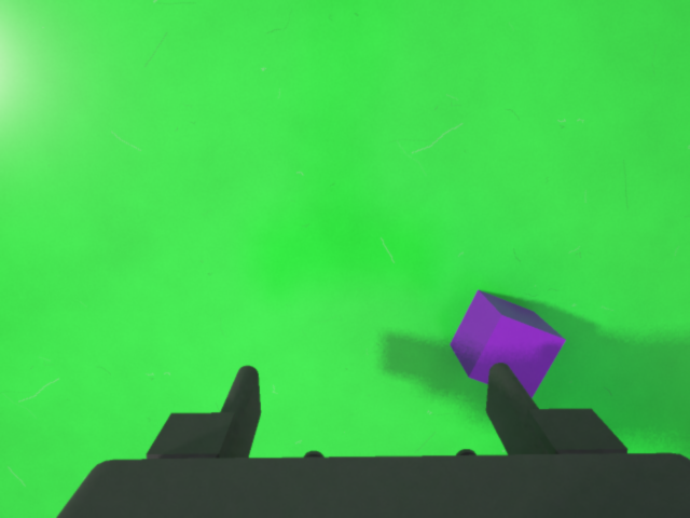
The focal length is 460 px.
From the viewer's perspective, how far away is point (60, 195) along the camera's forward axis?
18.8 centimetres

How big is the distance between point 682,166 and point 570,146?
51 millimetres

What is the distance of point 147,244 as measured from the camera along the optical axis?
7.70 inches

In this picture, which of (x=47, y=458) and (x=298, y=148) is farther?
(x=47, y=458)

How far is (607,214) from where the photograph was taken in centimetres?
20.1

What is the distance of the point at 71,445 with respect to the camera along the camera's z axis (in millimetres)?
221

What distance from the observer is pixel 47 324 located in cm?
20.4

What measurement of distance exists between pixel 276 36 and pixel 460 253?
4.59 inches

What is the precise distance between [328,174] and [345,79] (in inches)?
1.48

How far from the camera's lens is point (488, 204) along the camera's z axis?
0.197 meters

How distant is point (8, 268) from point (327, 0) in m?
0.172

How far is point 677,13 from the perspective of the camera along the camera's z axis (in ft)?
0.589

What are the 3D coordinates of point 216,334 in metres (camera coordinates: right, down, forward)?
(-0.059, 0.034, 0.208)

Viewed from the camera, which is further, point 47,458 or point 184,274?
point 47,458

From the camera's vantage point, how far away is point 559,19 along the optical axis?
178 millimetres

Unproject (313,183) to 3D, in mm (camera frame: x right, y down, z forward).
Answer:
(-13, -31, 192)

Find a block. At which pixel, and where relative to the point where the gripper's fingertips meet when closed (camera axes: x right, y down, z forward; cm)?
(505,341), offset (5.4, -1.2, 2.4)
